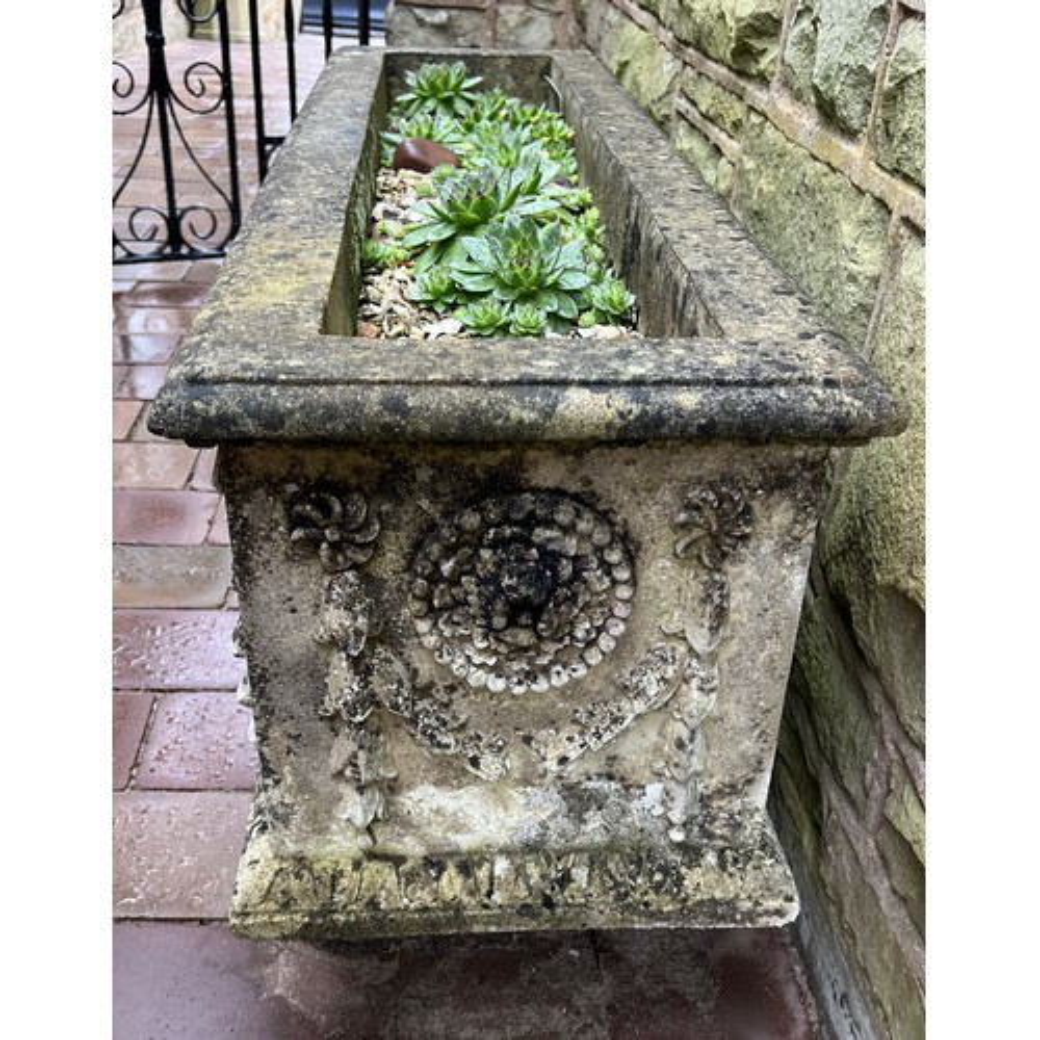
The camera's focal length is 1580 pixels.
camera depth of the planter base plinth	878 mm
the stone planter rim z-depth	754 mm
camera-to-corner rosette at x=333, y=527 distance	793 mm
